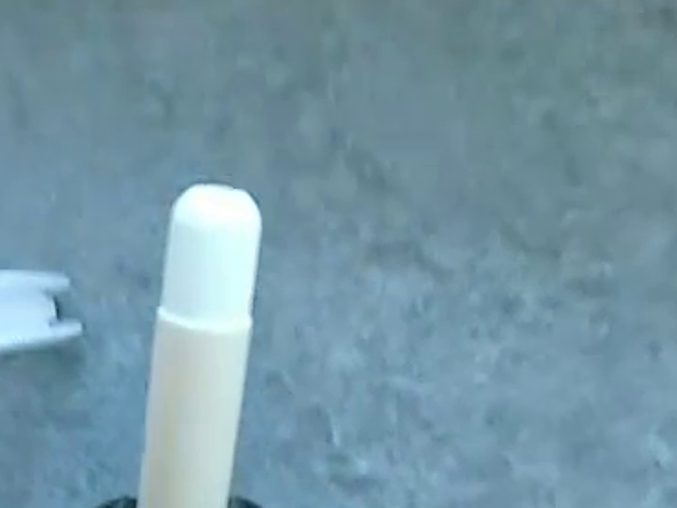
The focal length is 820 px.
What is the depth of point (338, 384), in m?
0.23
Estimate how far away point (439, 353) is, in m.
0.23
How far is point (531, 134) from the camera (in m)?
0.25
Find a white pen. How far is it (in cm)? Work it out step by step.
Location: (199, 347)
Edges: (139, 491), (228, 502)
Size in pixels = √((228 - 139)² + (502 - 491)²) = 90 px
Real size ≈ 1.3 cm
Depth = focal length · real size / size in pixels = 820 · 1.3 / 90 = 11.8 cm
